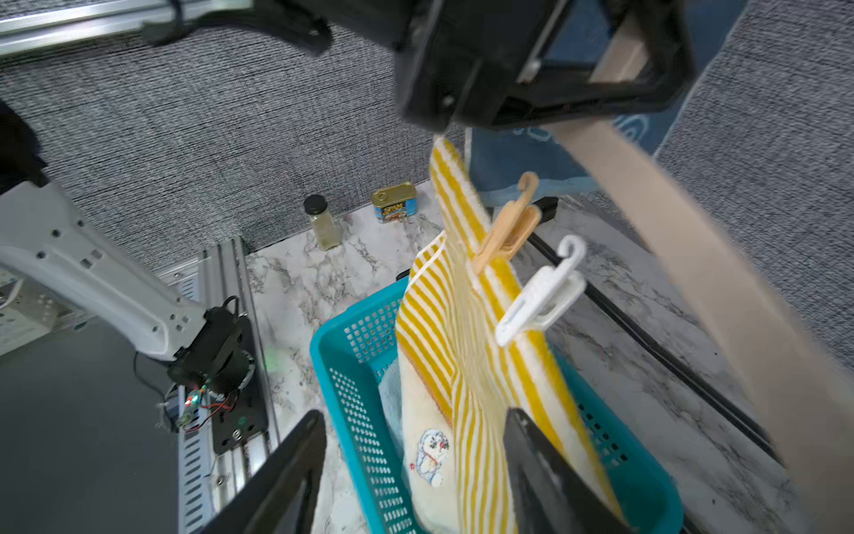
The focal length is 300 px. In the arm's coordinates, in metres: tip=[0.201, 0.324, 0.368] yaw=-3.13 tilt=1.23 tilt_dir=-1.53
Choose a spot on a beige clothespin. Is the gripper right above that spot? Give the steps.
Beige clothespin: pixel (517, 221)
Going straight down, the gripper lands at: (432, 524)
Gap right in the image: about 0.060 m
Gap up in the image: about 0.117 m
Image right, in the arm's axes = (cos(yaw), sin(yaw)) = (cos(-3.13), sin(-3.13)) = (-1.000, -0.012)
Image up, in the arm's axes = (-sin(yaw), cos(yaw)) = (0.012, -1.000)
Move = gap right * image right + gap up * image up = 0.060 * (-1.000, -0.012) + 0.117 * (0.012, -1.000) = (-0.059, -0.118) m
Target = tip + move = (0.201, 0.324) + (-0.059, -0.118) = (0.142, 0.206) m
Distance to move = sqrt((-0.059)^2 + (-0.118)^2) = 0.132 m
Lined up (within 0.02 m)? 0.132 >= 0.02, so no
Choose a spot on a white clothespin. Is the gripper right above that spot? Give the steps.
White clothespin: pixel (538, 297)
Going straight down, the gripper lands at: (432, 524)
Gap right in the image: about 0.057 m
Gap up in the image: about 0.058 m
Image right, in the arm's axes = (cos(yaw), sin(yaw)) = (cos(-3.13), sin(-3.13)) = (-1.000, -0.012)
Image up, in the arm's axes = (-sin(yaw), cos(yaw)) = (0.012, -1.000)
Move = gap right * image right + gap up * image up = 0.057 * (-1.000, -0.012) + 0.058 * (0.012, -1.000) = (-0.056, -0.059) m
Target = tip + move = (0.201, 0.324) + (-0.056, -0.059) = (0.145, 0.265) m
Distance to move = sqrt((-0.056)^2 + (-0.059)^2) = 0.081 m
Lined up (within 0.02 m)? 0.081 >= 0.02, so no
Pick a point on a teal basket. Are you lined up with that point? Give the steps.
Teal basket: pixel (354, 343)
Going straight down, the gripper lands at: (432, 524)
Gap right in the image: about -0.111 m
Gap up in the image: about 0.190 m
Image right, in the arm's axes = (cos(yaw), sin(yaw)) = (cos(-3.13), sin(-3.13)) = (-1.000, -0.012)
Image up, in the arm's axes = (-sin(yaw), cos(yaw)) = (0.012, -1.000)
Move = gap right * image right + gap up * image up = -0.111 * (-1.000, -0.012) + 0.190 * (0.012, -1.000) = (0.113, -0.189) m
Target = tip + move = (0.201, 0.324) + (0.113, -0.189) = (0.314, 0.135) m
Distance to move = sqrt(0.113^2 + (-0.189)^2) = 0.220 m
Lined up (within 0.02 m)? 0.220 >= 0.02, so no
